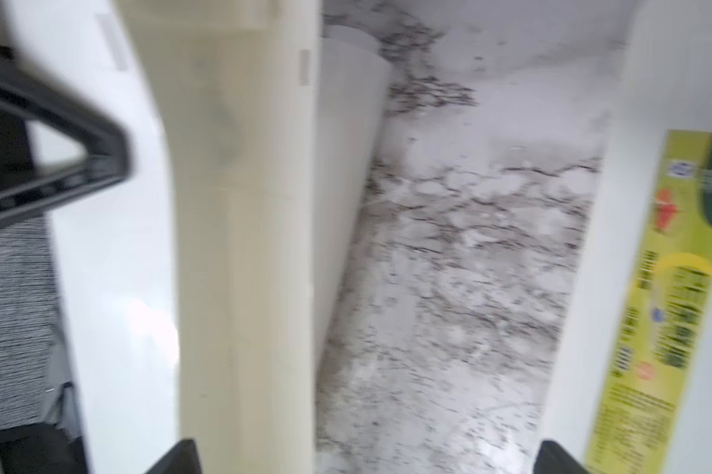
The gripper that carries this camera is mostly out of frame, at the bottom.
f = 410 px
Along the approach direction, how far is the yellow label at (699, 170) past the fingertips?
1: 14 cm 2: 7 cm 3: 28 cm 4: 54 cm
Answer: 1
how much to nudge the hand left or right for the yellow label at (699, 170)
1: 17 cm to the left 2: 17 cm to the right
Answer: 2
